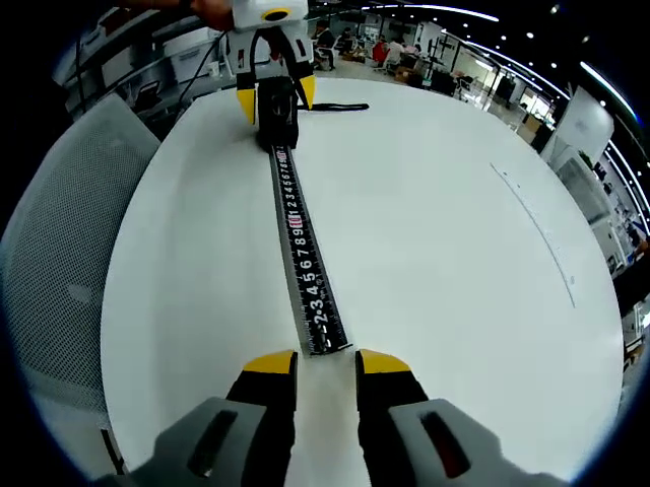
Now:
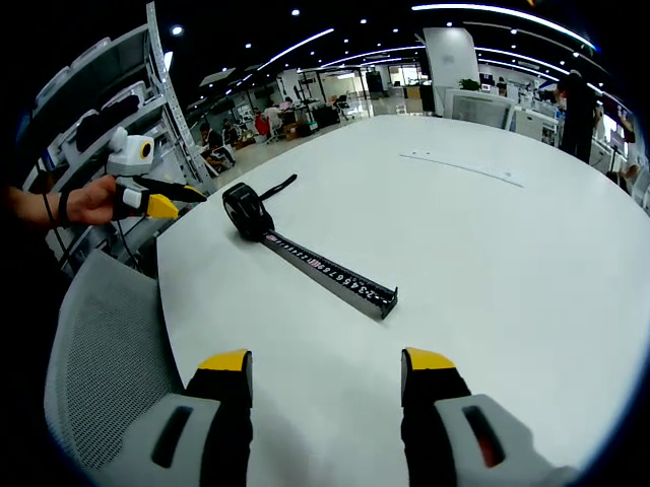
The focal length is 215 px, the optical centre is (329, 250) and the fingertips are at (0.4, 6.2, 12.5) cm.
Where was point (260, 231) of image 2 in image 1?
[275, 142]
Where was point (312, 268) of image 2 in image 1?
[286, 225]
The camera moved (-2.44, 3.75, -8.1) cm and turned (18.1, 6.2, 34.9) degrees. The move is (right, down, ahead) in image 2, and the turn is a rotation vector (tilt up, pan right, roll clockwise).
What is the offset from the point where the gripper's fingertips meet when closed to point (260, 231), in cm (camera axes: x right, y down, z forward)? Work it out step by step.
In image 1: (275, 142)
Lens distortion: too large to triangulate
Depth ≈ 32.2 cm
Right of the camera ≈ -10.7 cm
Down from the camera ≈ -2.8 cm
Offset = (right, down, depth) − fingertips = (-10.7, -2.8, 32.2) − (0.4, 6.2, 12.5) = (-11.1, -9.0, 19.7) cm
Between the fingers? no
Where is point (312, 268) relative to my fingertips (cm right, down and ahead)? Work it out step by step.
In image 1: (286, 225)
Lens distortion: small
Without the rotation = (286, 225) rotated by (-18.1, -6.2, -34.9) degrees = (275, 328)
Disparity in y = 328 − 268 = 60 px
Pixels from centre = 328 − 250 = 78 px
Depth = (focal length × move down − pixels from centre × move ahead) ÷ disparity = (215 × 3.75 − 78 × (-8.1)) ÷ 60 = (806.25 − (-631.8)) ÷ 60 = 1438.05 ÷ 60 = 24.0 cm
Right of the camera = (x − centre x) × depth ÷ focal length = (312 − 329) × 24.0 ÷ 215 = -1.9 cm
Down from the camera = (y − centre y) × depth ÷ focal length = (268 − 250) × 24.0 ÷ 215 = 2.0 cm
Offset = (right, down, depth) − fingertips = (-1.9, 2.0, 24.0) − (0.4, 6.2, 12.5) = (-2.3, -4.2, 11.5) cm
Between the fingers? no
